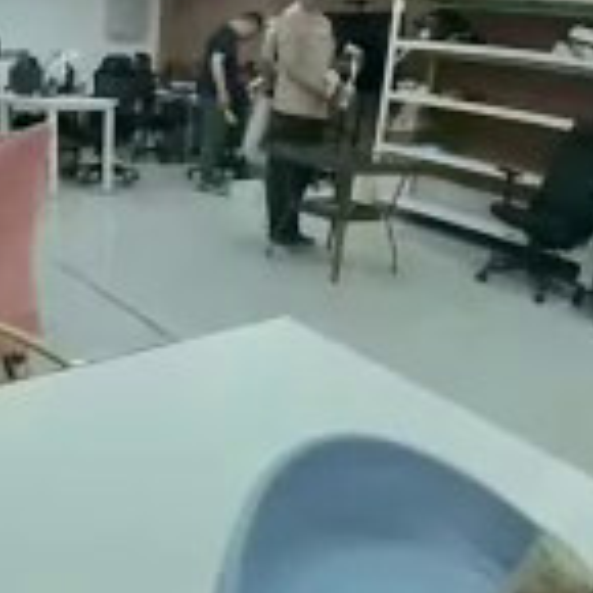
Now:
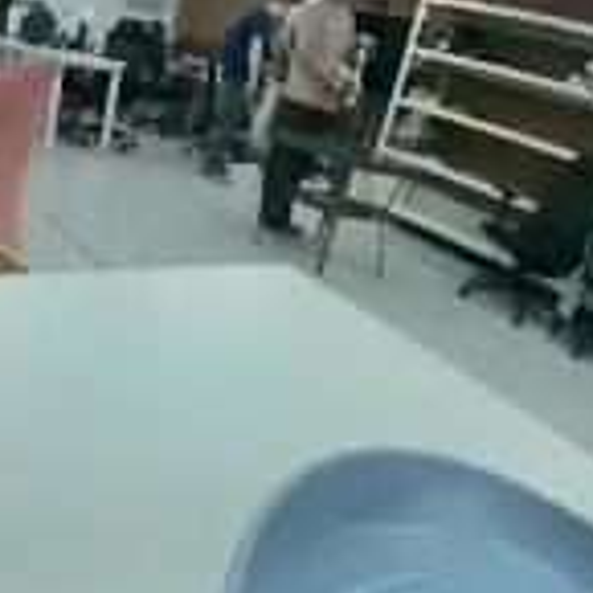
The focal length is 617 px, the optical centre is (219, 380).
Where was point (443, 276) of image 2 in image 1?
[459, 263]
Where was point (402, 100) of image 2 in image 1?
[393, 94]
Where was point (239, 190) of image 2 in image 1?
[245, 206]
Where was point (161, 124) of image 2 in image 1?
[160, 152]
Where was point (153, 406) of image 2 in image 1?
[166, 491]
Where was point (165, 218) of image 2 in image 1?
[176, 246]
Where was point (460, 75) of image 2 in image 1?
[446, 61]
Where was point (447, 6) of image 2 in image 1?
out of view
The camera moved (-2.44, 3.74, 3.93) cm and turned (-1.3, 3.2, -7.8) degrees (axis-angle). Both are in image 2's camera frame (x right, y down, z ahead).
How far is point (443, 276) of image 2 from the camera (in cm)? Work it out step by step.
In image 1: (459, 263)
Lens distortion: too large to triangulate
Depth by eye ≈ 391.5 cm
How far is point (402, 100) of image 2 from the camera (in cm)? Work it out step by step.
In image 1: (393, 94)
Lens distortion: too large to triangulate
Depth by eye ≈ 463.2 cm
